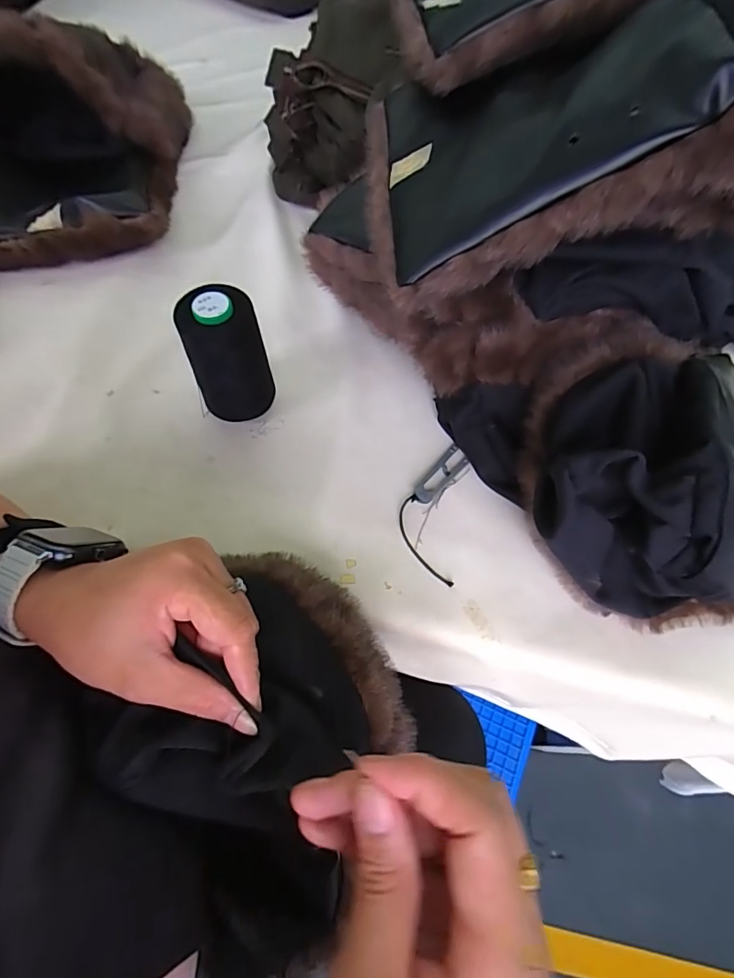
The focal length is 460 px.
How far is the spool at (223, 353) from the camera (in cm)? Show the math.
Opposite edges: (204, 285), (249, 421)
Physical span ≈ 11.8 cm
Span in pixels = √((249 - 204)² + (421 - 285)²) = 143 px
Depth = focal length × physical span / span in pixels = 460 × 11.8 / 143 = 38.0 cm
